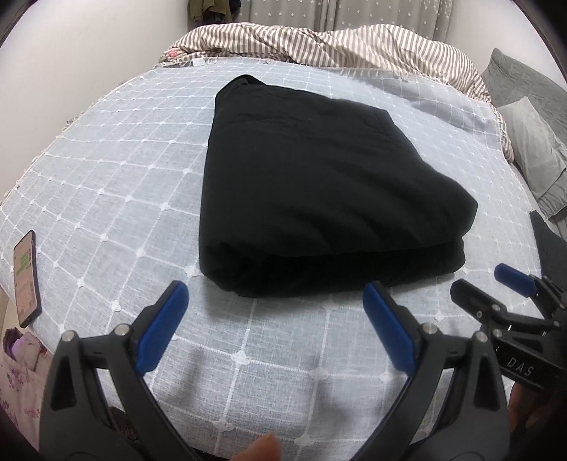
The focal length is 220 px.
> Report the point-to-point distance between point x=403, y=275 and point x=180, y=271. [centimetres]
24 cm
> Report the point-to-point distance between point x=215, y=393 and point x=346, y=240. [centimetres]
17 cm
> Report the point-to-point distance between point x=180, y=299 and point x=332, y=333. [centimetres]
15 cm
